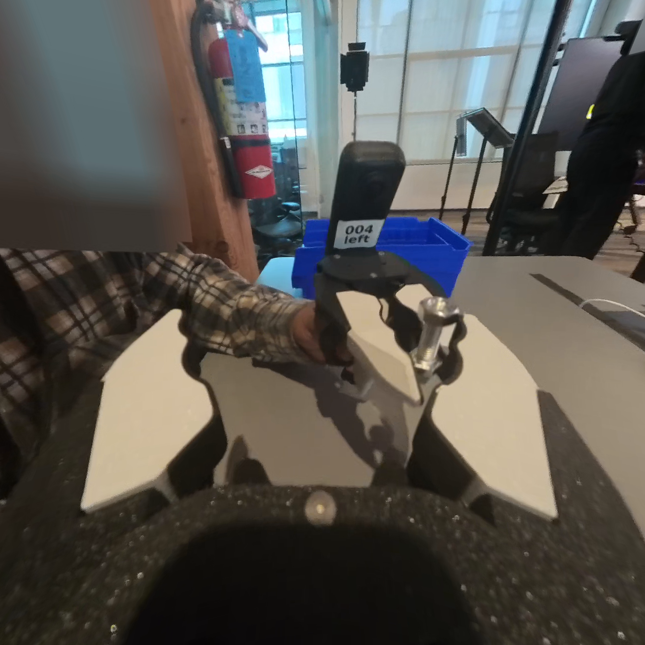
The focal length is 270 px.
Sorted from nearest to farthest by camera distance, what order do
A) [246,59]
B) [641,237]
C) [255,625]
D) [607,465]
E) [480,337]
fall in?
[255,625], [480,337], [607,465], [246,59], [641,237]

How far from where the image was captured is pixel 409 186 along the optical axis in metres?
4.660

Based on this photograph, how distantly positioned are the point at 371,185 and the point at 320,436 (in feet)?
0.729

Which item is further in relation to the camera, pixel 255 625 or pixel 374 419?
pixel 374 419

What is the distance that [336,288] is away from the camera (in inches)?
7.96

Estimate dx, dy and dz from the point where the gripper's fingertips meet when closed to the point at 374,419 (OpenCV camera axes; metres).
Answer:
(0.053, 0.109, 0.134)

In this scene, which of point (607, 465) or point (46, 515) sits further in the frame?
point (607, 465)

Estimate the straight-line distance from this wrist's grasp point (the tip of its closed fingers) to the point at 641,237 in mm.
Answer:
5131

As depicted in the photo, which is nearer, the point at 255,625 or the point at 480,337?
the point at 255,625

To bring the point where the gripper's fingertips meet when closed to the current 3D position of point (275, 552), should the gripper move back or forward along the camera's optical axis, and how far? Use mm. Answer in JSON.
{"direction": "back", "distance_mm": 100}

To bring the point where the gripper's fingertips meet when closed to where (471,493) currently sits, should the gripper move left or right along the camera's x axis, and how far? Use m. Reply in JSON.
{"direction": "right", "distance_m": 0.032}

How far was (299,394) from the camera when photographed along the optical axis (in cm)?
31.0

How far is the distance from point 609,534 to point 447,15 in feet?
19.207

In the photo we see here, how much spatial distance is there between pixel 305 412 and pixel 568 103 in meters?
4.620

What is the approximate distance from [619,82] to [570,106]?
7.543 feet

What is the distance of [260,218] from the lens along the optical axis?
2.485 meters

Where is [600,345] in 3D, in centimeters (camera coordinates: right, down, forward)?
(37.5, 3.2, 36.6)

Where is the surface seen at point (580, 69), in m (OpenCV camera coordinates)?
(2.728, -2.678, 2.859)

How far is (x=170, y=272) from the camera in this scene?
0.368 metres

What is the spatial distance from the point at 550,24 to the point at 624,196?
4.291 feet

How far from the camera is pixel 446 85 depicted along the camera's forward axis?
4.076 meters

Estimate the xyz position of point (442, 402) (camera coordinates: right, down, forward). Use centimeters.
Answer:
(3.3, 2.2, 7.5)

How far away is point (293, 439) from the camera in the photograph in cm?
26.1

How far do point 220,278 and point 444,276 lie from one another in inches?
14.24

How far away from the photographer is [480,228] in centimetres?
383.7

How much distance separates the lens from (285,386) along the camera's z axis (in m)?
0.321

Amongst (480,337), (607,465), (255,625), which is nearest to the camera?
(255,625)
